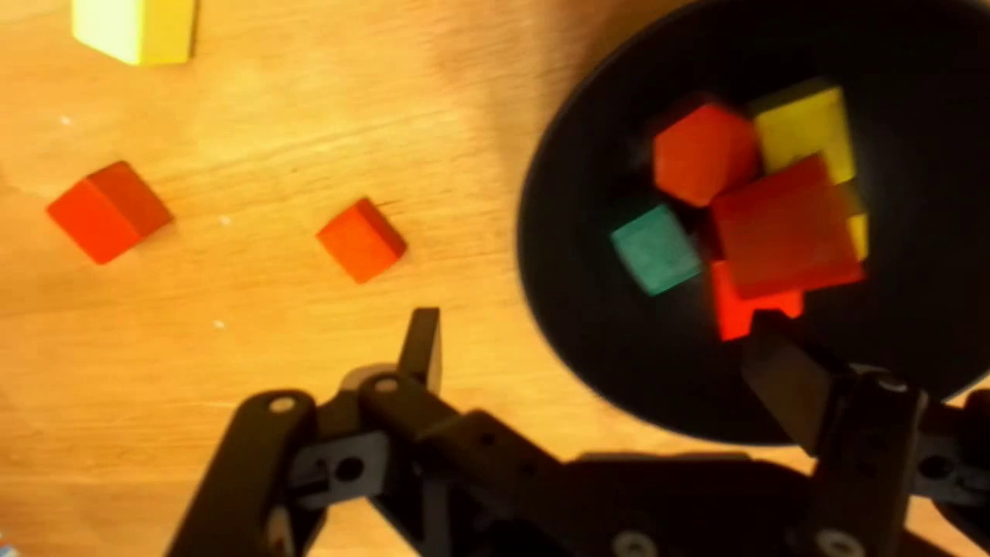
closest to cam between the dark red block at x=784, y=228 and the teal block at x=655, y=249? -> The dark red block.
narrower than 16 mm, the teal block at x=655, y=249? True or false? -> False.
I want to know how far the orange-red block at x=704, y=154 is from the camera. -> 211 mm.
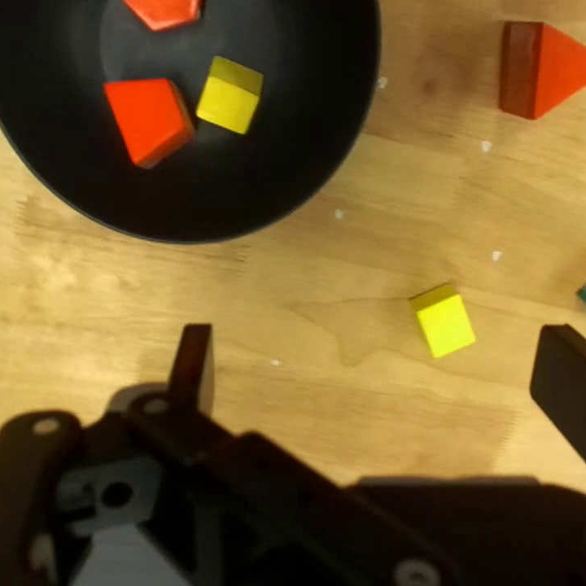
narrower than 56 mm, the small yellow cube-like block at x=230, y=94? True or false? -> True.
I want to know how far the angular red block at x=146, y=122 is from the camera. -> 287 mm.
